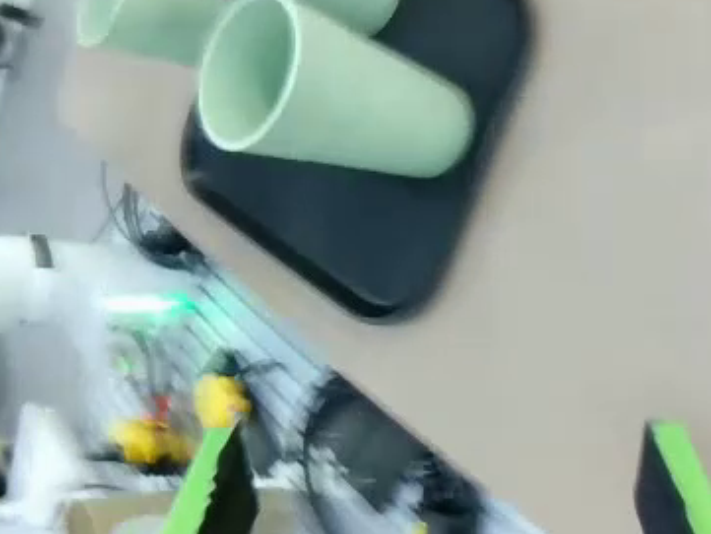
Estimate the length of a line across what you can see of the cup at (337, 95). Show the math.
Real span ≈ 7.4 cm
Endpoints: (328, 163), (346, 30)
Apparent span = √((346 - 328)² + (163 - 30)²) = 134 px
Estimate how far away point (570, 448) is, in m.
0.401
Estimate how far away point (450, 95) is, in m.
0.448
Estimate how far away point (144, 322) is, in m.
0.890
